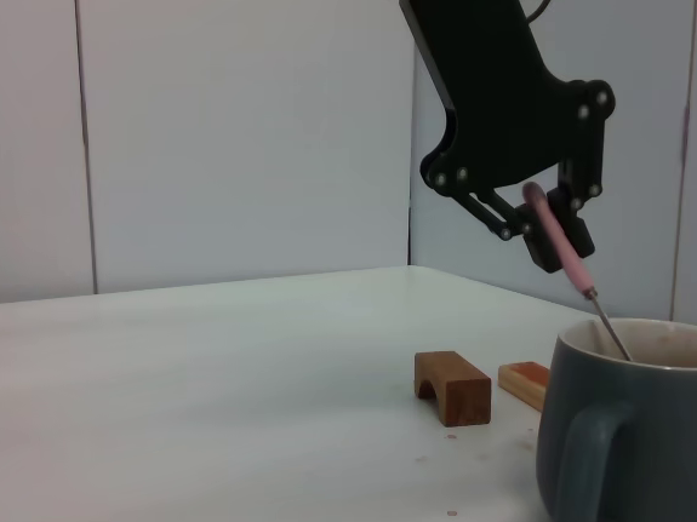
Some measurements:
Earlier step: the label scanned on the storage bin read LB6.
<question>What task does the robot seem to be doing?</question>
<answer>Stirring in a mug, or placing a utensil in it or taking it out</answer>
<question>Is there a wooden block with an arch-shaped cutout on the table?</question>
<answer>Yes, there is.</answer>
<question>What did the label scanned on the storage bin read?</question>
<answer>LB6</answer>
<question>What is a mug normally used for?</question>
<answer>A mug is normally used for drinking hot drinks such as coffee or tea.</answer>
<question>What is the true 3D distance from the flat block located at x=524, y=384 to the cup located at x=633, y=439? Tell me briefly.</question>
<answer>roughly 20.2 centimetres</answer>
